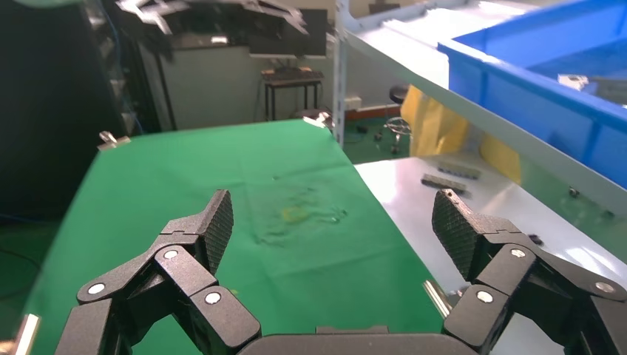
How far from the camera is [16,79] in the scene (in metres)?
1.419

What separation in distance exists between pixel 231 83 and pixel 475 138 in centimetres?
187.2

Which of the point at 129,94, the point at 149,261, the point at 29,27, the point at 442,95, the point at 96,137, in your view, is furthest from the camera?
the point at 129,94

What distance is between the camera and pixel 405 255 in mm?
527

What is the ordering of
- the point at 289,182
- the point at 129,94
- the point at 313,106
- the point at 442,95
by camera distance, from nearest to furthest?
the point at 442,95 < the point at 289,182 < the point at 129,94 < the point at 313,106

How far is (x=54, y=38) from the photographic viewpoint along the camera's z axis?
137.4 cm

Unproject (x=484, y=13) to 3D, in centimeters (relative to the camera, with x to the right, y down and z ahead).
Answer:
(34.4, -34.0, 64.9)

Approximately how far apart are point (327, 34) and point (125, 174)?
1.824 meters

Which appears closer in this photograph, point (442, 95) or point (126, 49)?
point (442, 95)

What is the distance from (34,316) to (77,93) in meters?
1.454

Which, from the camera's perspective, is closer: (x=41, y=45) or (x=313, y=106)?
(x=41, y=45)

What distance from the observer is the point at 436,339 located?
6.5cm

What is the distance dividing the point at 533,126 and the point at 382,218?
0.338 meters

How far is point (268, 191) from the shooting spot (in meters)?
0.665

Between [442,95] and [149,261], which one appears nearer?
[149,261]

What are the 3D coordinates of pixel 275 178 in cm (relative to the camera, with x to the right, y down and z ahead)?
(-8.8, -0.5, 70.5)

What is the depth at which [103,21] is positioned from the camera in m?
1.654

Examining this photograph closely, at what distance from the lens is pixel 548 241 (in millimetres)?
685

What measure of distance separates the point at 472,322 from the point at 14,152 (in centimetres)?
215.2

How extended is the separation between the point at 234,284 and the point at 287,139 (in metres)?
0.453

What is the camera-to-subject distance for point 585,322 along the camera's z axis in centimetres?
8.4

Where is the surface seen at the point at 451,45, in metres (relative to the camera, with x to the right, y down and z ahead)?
(0.160, -0.160, 0.377)

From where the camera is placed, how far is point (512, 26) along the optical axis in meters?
0.395
